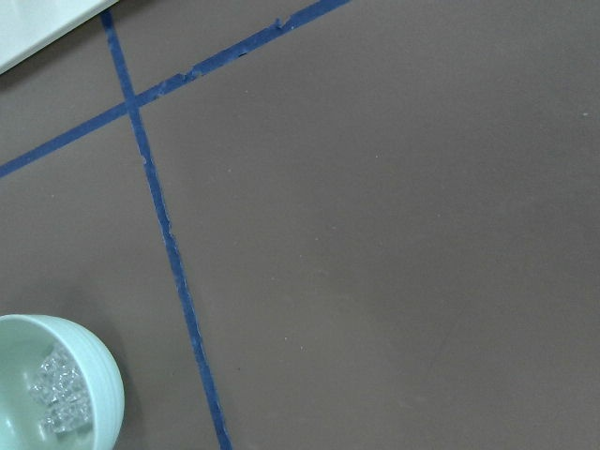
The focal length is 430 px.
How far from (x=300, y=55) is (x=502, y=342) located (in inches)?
8.66

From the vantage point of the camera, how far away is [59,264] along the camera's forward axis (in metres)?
0.362

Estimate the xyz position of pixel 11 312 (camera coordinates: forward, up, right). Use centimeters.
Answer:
(38.0, -7.9, -25.5)

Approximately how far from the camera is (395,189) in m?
0.271

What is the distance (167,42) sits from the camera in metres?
0.324

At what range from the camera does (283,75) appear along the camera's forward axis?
0.966 ft

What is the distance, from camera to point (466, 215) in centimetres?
25.8

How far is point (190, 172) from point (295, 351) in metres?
0.148

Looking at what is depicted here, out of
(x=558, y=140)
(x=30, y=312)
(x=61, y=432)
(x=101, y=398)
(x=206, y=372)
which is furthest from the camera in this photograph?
(x=30, y=312)

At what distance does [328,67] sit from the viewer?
0.284 meters

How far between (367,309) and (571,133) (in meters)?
0.155

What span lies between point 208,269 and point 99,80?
6.99 inches

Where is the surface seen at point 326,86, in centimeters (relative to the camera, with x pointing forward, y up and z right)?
(28.5, 9.0, 1.7)

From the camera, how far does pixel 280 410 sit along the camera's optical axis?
0.298 metres

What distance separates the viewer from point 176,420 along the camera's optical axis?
0.325 meters

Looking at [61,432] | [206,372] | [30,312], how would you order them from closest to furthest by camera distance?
1. [206,372]
2. [61,432]
3. [30,312]

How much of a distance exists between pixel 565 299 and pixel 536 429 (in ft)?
0.252

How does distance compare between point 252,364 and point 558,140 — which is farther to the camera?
point 252,364

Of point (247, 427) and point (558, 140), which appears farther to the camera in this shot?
point (247, 427)

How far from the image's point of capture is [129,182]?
0.337 meters

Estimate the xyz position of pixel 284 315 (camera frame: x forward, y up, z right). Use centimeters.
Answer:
(29.6, -6.3, -1.1)

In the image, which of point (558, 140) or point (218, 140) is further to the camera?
point (218, 140)

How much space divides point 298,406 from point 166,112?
232mm
